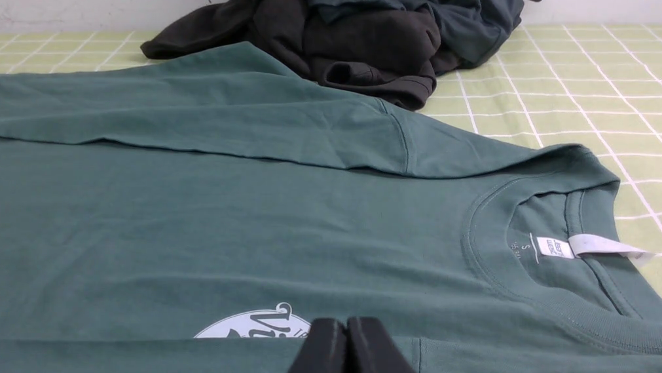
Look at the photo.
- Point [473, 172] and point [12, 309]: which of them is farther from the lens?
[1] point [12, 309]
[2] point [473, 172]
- 2
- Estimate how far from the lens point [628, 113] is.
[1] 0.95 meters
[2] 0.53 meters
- 2
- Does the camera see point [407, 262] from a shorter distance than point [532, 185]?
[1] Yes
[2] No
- 1
